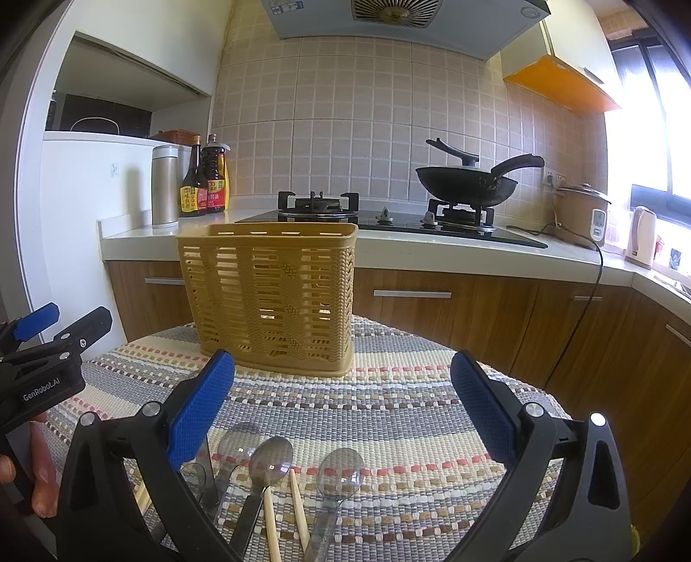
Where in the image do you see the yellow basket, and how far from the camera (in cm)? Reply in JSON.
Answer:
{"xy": [272, 294], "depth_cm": 23.3}

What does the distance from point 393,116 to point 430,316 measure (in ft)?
2.56

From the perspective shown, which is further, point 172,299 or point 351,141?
point 351,141

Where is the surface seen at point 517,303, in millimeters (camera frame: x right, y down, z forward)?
(360, 47, 470)

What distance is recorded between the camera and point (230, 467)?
15.4cm

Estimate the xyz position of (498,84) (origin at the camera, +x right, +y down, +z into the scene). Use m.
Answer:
(0.665, -0.853, 0.765)

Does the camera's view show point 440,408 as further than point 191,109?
No

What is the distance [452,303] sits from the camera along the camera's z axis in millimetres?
467

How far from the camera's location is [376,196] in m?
0.96

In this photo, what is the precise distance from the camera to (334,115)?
2.791 ft

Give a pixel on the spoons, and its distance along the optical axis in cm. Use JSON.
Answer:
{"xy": [270, 456], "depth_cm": 16.9}

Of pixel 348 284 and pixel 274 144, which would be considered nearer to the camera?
pixel 348 284

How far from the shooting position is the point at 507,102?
792mm

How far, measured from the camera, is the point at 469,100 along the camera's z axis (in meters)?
0.81

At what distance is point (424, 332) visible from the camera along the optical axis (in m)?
0.49

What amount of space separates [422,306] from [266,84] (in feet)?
3.23

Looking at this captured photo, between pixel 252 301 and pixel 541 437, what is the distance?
0.781ft

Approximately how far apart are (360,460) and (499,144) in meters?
1.18

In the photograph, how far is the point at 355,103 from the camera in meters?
0.83
